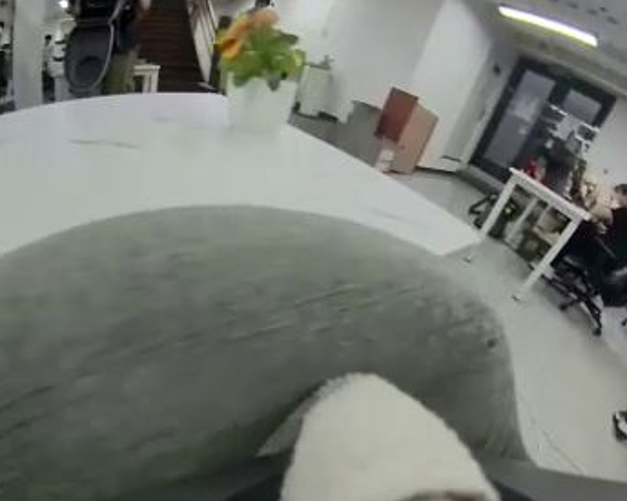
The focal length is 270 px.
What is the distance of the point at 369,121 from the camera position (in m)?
3.243

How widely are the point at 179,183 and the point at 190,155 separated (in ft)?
0.216

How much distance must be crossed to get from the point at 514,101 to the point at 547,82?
68.9cm

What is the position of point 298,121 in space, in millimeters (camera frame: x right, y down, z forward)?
(-239, -1769, 3749)

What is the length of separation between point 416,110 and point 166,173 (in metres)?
3.580

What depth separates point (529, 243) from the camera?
2.285 meters

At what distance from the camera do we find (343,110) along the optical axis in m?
3.913

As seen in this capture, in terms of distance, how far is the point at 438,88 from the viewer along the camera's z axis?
3.325 metres

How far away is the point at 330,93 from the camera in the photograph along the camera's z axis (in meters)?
4.025

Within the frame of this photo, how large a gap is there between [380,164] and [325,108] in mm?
1652

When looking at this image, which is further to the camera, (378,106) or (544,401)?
(378,106)

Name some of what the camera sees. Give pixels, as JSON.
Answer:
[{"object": "folded white cloth", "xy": [381, 476]}]

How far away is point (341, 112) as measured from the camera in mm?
3954

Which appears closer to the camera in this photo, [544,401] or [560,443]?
[560,443]

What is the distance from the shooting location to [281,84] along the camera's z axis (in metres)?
0.306

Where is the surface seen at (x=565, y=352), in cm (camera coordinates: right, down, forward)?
(164.8, 60.4, 126.2)

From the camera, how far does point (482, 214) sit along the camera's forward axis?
2.730m

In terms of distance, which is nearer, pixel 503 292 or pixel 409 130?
pixel 503 292
